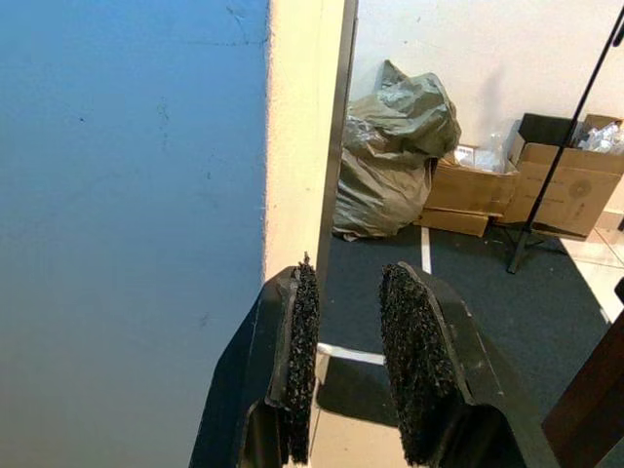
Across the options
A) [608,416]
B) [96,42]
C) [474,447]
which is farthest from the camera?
[608,416]

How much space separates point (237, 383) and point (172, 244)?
6.3 centimetres

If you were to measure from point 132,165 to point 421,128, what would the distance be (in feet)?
4.430

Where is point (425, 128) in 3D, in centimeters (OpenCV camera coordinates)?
(38.2, -35.1, 134.2)

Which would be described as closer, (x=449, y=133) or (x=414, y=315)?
(x=414, y=315)

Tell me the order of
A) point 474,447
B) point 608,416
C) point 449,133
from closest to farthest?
point 474,447
point 608,416
point 449,133

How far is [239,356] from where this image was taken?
0.075 metres

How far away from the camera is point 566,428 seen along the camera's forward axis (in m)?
0.382

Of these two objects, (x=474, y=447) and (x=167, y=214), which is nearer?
(x=474, y=447)

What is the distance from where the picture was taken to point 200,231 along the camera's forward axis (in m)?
0.116

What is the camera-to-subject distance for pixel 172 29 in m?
0.092

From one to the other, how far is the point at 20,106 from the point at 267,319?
92mm

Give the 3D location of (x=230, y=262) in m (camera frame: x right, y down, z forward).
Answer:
(-0.025, 0.009, 0.117)

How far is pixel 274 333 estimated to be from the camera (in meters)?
0.076

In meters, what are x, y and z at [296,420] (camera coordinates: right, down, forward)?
(-0.003, 0.034, 0.071)

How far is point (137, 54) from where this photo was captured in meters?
0.095

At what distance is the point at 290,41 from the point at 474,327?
8.5cm

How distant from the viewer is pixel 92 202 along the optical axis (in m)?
0.119

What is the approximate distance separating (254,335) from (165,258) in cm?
5.9

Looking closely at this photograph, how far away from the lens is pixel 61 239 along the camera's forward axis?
128mm

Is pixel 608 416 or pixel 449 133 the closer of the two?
pixel 608 416

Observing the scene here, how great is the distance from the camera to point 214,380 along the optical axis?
73 mm

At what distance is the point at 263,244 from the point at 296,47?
5.8 cm
